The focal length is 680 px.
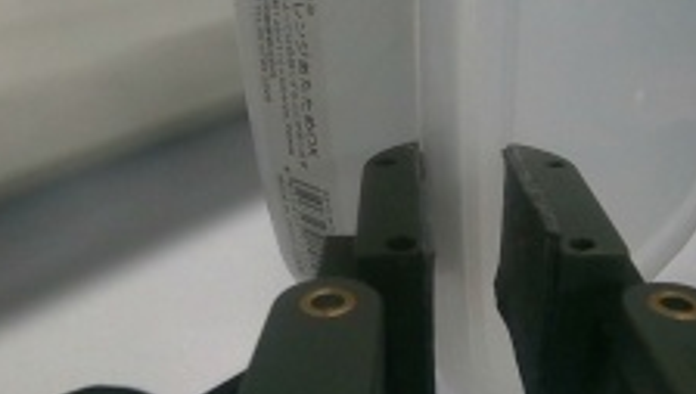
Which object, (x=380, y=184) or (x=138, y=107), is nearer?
(x=380, y=184)

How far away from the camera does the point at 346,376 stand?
0.063 meters

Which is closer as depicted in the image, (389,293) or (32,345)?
(389,293)

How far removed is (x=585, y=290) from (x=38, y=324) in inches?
7.82

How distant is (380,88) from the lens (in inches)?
5.55

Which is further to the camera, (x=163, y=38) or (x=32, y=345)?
(x=163, y=38)

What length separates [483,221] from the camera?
12.1 cm

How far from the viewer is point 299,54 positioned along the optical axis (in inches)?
6.22

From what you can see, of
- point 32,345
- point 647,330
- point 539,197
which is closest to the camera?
point 647,330

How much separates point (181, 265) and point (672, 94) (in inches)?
7.03

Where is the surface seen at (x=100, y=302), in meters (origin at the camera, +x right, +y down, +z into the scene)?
(-0.083, 0.036, 0.240)

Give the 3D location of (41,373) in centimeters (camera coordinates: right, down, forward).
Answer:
(-9.5, 5.6, 21.9)

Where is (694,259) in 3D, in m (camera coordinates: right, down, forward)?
(0.190, 0.034, 0.350)

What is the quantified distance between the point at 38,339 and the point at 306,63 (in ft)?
0.445

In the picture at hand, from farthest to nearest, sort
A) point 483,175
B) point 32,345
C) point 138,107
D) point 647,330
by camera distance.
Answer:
point 138,107, point 32,345, point 483,175, point 647,330

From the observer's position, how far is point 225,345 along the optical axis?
0.242 m

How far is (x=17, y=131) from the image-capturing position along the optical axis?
10.10 inches

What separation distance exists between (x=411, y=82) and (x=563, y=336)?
6.6 centimetres

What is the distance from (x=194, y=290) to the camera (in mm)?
253

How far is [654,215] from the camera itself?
0.190 m

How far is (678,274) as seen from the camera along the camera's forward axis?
0.338m

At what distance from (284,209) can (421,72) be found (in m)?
0.077

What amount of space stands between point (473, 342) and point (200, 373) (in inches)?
5.21
